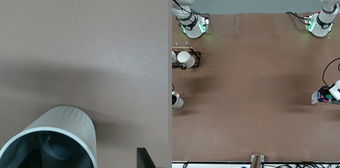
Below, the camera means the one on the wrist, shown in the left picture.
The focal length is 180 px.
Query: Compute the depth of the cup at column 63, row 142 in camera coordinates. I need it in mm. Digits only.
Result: 229
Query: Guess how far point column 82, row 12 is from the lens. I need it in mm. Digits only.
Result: 217
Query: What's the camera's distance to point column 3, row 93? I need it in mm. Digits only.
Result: 234
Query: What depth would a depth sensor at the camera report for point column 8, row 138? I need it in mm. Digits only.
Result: 239
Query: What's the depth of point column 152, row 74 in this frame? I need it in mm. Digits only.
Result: 217
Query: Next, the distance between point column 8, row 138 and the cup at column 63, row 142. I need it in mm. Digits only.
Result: 73
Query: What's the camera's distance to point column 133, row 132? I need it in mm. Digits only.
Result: 225
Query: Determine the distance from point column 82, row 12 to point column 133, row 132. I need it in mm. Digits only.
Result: 165
